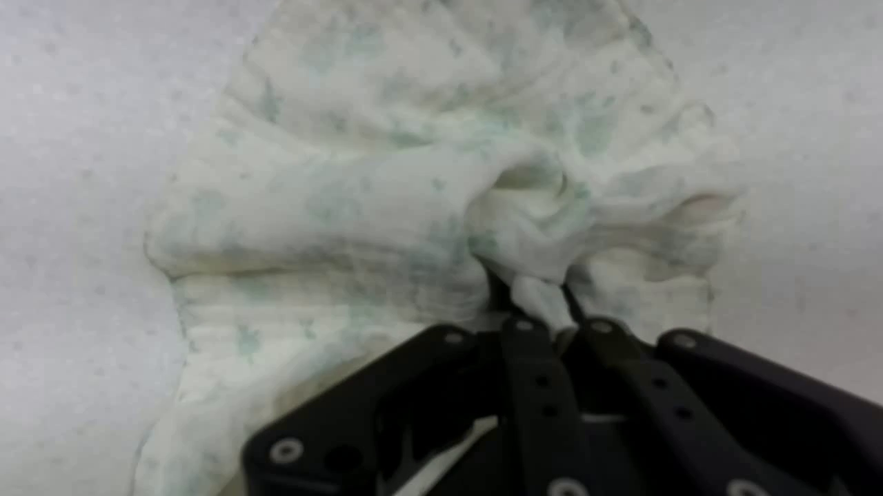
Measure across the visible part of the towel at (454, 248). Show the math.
True size: about 18.2 cm
Endpoints: (145, 248), (721, 248)
Apparent size = 721 - 145 = 576 px
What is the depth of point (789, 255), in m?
0.18
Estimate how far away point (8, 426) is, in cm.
18.5
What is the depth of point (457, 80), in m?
0.14
